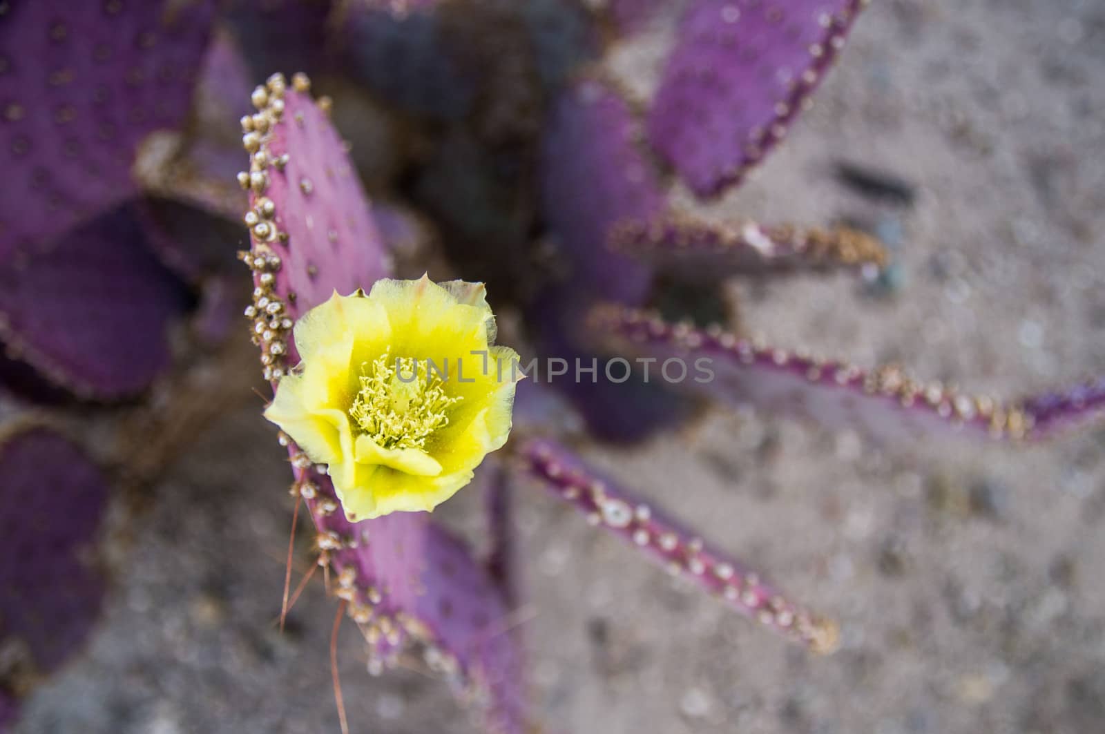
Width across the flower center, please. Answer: 2.5 centimeters
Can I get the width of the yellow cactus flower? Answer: 6.3 centimeters
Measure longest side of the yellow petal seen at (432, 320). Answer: 3.4 centimeters
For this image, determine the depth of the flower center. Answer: 31.7 centimeters
